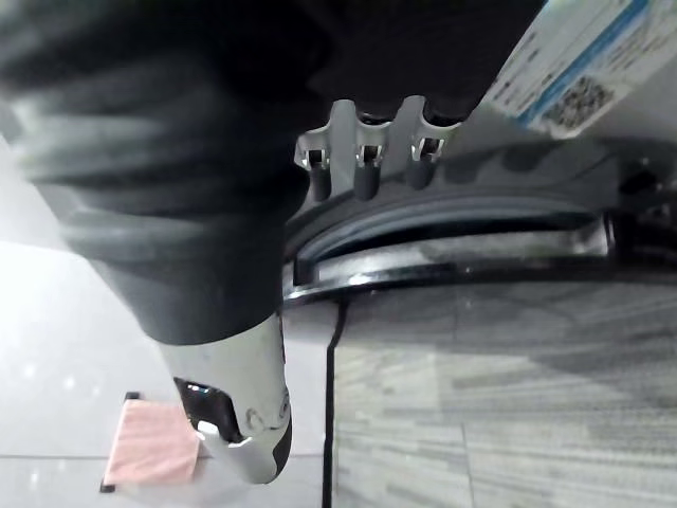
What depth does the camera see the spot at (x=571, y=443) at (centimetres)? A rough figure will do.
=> 62 cm.
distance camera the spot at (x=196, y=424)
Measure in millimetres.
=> 100 mm.
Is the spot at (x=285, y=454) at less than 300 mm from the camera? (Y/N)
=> Y.
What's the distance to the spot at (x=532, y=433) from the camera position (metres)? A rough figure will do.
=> 0.68 m.
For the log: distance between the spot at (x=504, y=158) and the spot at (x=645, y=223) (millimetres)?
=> 101 mm.
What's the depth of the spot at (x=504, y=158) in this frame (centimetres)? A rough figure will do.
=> 16 cm.
